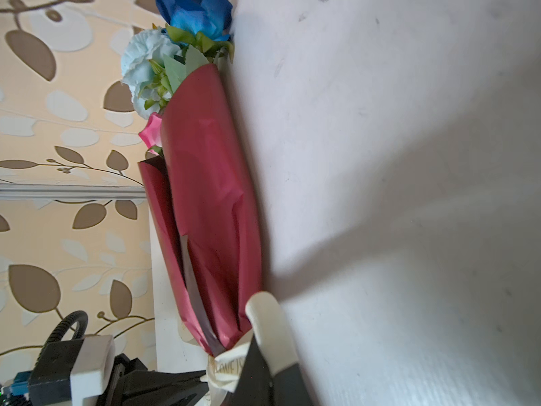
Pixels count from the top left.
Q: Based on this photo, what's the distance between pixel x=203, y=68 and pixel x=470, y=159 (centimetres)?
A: 22.3cm
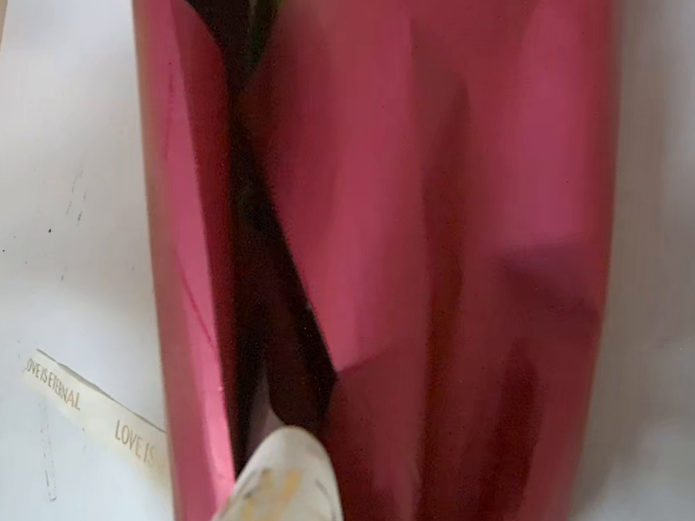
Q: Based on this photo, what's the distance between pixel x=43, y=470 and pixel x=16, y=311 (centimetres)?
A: 14.8cm
